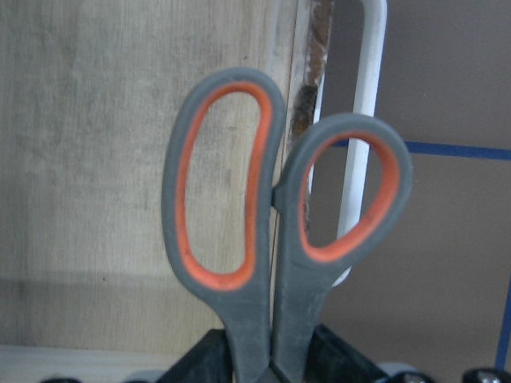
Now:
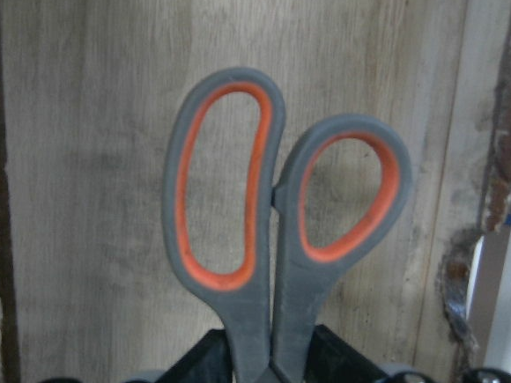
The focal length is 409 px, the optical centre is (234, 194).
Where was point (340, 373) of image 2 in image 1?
on the gripper
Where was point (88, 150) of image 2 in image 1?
[3, 50]
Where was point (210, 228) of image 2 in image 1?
[113, 121]
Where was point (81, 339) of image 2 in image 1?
out of view
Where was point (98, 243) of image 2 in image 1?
[13, 134]
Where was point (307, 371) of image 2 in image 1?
on the gripper
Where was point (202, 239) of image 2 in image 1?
[106, 130]
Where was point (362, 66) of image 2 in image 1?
out of view
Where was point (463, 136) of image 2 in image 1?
[299, 19]
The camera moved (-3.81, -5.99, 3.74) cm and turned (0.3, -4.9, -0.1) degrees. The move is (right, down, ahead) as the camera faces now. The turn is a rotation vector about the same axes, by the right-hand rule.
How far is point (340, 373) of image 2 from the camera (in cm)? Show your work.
Match in image 1: it moves with the camera, so can't triangulate
Estimated depth ≈ 11.7 cm
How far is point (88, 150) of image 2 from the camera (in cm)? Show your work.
Match in image 1: (3, 50)
Lens distortion: small
With the camera's turn undone = (3, 50) rotated by (-0.3, 4.9, 0.1) degrees = (48, 58)
Shift in y = 58 - 150 = -92 px
Pixels from centre = 58 - 194 = -136 px
Depth = (focal length × move down - pixels from centre × move ahead) / shift = (409 × (-5.99) - (-136) × 3.74) / (-92) = (-2449.91 - (-508.64)) / (-92) = -1941.27 / (-92) = 21.1 cm
